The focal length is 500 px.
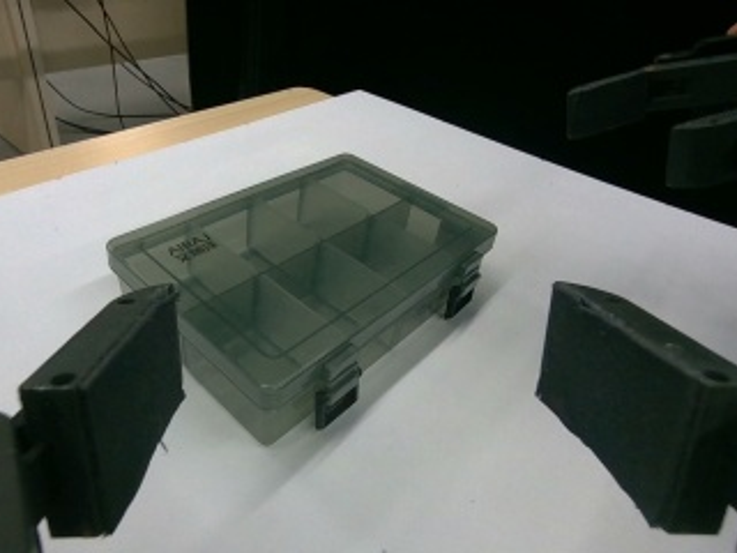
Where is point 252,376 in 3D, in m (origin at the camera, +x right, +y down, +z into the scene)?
(-0.049, 0.042, 0.204)

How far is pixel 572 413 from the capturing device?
0.10 metres

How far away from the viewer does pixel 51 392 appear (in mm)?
60

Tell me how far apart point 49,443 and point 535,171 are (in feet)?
1.76

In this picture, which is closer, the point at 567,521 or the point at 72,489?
the point at 72,489

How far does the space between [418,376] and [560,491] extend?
8.6cm

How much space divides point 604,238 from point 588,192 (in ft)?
0.30

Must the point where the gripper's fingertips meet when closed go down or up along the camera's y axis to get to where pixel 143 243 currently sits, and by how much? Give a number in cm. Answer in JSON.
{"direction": "up", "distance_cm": 2.6}

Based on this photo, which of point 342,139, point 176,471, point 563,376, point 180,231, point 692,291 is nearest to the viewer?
point 563,376

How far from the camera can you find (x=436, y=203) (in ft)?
1.15

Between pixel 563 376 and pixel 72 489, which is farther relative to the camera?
pixel 563 376

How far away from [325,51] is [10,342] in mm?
1214

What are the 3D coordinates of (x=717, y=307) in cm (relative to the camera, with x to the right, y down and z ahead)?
(25.1, 2.3, 38.4)

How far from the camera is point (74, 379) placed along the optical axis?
63 mm

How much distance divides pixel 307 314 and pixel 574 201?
1.156ft

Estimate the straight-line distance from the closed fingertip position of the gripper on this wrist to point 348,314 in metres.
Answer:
0.13

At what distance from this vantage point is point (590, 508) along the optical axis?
235mm

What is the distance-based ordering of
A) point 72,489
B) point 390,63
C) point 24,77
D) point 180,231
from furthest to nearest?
point 24,77 > point 390,63 > point 180,231 > point 72,489

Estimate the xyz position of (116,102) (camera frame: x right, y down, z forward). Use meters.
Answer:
(-1.076, -0.743, 2.034)

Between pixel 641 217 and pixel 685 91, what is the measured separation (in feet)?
0.86

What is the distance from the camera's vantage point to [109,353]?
0.07 meters

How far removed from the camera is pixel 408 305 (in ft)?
0.87

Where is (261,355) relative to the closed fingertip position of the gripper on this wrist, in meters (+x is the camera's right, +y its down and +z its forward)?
(-0.046, 0.027, 0.101)

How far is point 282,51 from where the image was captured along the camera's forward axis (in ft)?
4.52

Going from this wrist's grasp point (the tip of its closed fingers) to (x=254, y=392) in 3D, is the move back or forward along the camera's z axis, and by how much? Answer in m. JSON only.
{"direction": "forward", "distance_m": 0.089}

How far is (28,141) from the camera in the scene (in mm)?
1590
